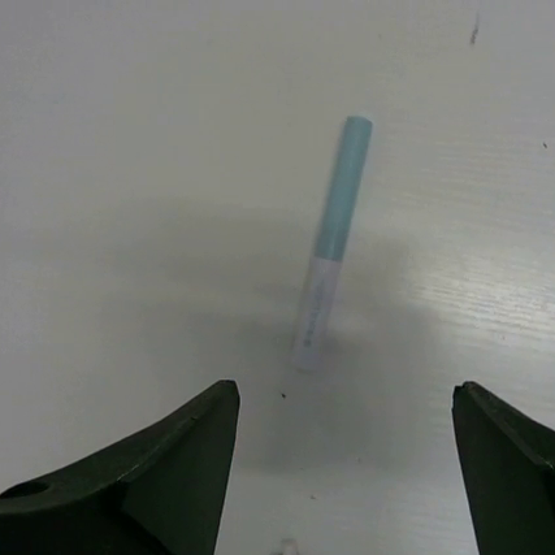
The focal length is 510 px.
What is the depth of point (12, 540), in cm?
5.0
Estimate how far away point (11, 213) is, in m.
0.264
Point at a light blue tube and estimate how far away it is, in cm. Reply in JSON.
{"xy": [332, 241], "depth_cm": 25.4}
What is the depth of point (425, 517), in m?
0.262
